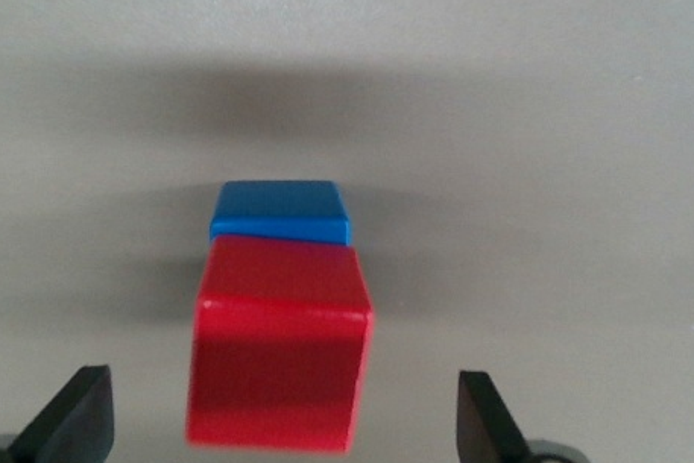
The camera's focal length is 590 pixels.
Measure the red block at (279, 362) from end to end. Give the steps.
Physical span ≈ 6.4 cm
Endpoints: (273, 447), (290, 241)
Apparent span = √((290 - 273)² + (447 - 241)²) = 207 px
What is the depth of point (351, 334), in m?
0.165
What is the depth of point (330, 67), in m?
0.241
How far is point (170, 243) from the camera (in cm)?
25.4
